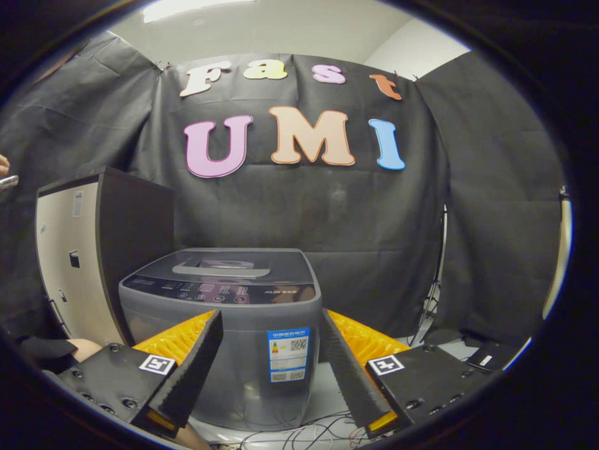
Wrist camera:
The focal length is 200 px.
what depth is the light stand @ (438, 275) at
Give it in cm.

92.4cm

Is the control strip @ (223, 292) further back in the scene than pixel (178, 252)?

no

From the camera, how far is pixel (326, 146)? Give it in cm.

75.2cm

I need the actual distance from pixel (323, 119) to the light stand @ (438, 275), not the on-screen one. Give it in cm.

107.1cm

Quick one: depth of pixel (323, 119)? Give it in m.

0.748m

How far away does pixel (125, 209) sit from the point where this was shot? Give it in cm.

27.9cm

